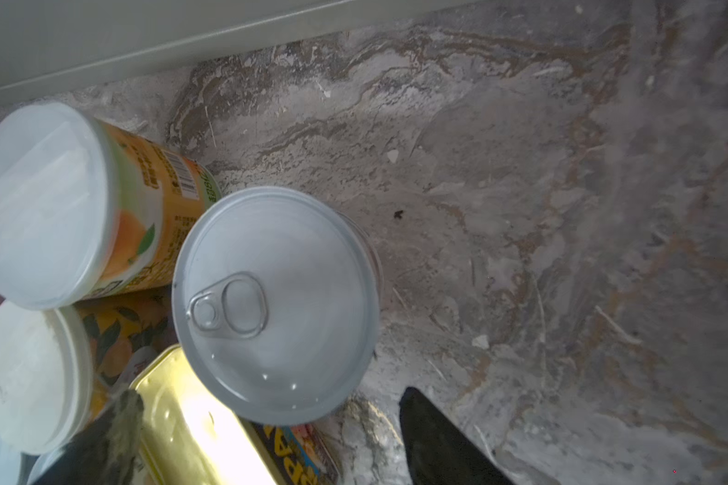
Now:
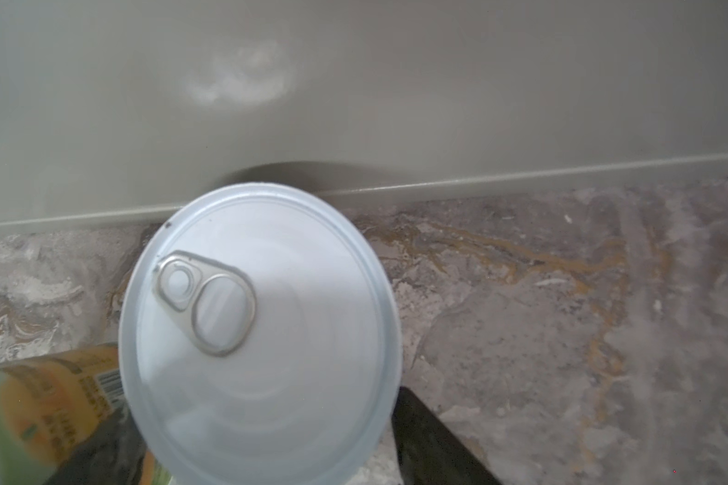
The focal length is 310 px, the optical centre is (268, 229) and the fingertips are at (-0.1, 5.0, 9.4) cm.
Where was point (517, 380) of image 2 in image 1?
[500, 158]
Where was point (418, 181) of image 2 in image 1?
out of view
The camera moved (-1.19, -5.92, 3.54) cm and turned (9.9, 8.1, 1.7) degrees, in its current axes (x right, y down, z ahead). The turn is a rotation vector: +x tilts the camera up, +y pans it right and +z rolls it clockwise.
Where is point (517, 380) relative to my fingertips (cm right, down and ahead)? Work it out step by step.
In image 1: (500, 158)
Lens distortion: small
With the camera's turn undone = (500, 158) rotated by (-9.9, -8.1, -1.7) degrees = (432, 211)
Shift in y = 211 − 380 = -169 px
Pixels from centre = 211 − 229 = -18 px
Depth = (focal length × move down − pixels from centre × move ahead) / shift = (310 × (-5.92) − (-18) × 3.54) / (-169) = (-1835.2 − (-63.72)) / (-169) = -1771.48 / (-169) = 10.5 cm
Right of the camera ≈ 8.5 cm
Down from the camera ≈ 4.8 cm
Offset = (right, down, depth) − fingertips = (8.5, 4.8, 10.5) − (-0.1, 5.0, 9.4) = (8.6, -0.2, 1.1) cm
Between the fingers? no
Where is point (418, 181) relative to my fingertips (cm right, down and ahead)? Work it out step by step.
In image 1: out of view, so can't triangulate
Depth by eye ≈ 11.3 cm
Right of the camera = (x − centre x) × depth / focal length = (418 − 268) × 11.3 / 310 = 5.5 cm
Down from the camera = (y − centre y) × depth / focal length = (181 − 229) × 11.3 / 310 = -1.7 cm
Offset = (right, down, depth) − fingertips = (5.5, -1.7, 11.3) − (-0.1, 5.0, 9.4) = (5.6, -6.7, 1.9) cm
Between the fingers? no
